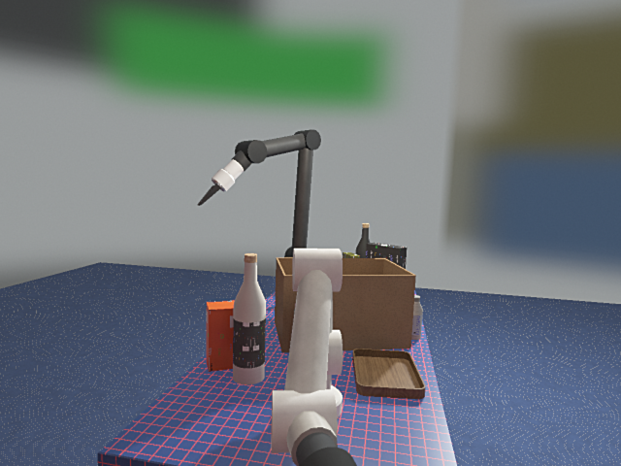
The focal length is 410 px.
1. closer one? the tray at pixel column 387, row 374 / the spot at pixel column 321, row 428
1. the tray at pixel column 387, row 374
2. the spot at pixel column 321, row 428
2
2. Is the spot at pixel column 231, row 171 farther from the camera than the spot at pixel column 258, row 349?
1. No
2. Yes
2
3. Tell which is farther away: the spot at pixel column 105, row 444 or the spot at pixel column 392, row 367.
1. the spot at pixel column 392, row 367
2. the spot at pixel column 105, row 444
2
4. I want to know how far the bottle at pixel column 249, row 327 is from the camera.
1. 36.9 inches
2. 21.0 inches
1
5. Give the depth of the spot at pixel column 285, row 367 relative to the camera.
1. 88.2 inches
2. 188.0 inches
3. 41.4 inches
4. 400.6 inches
3
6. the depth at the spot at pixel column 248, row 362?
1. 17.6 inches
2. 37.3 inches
2
